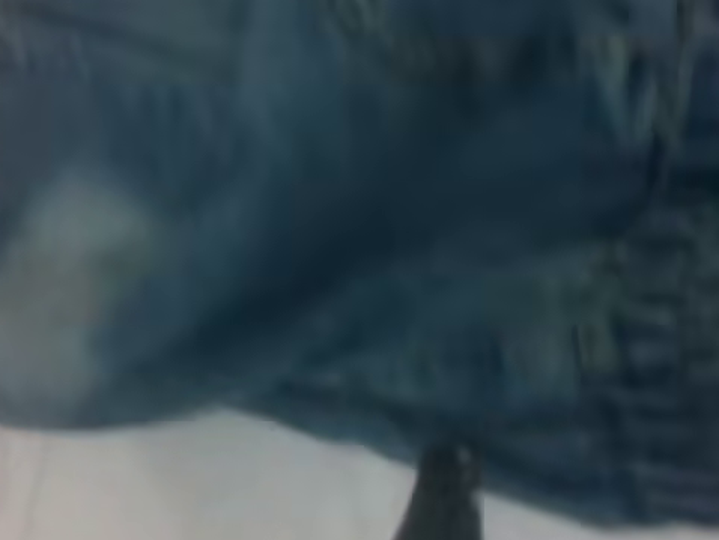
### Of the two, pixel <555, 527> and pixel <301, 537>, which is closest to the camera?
The closer one is pixel <555, 527>.

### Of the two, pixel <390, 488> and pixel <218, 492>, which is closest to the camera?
The closer one is pixel <390, 488>.

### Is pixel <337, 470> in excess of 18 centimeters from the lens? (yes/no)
Yes.

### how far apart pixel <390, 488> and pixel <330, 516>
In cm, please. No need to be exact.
That's roughly 3 centimeters.

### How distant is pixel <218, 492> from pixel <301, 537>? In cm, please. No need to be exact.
The distance is about 5 centimeters.

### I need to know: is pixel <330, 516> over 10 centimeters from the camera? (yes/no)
Yes.

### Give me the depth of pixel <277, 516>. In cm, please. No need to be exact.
Close to 33 centimeters.

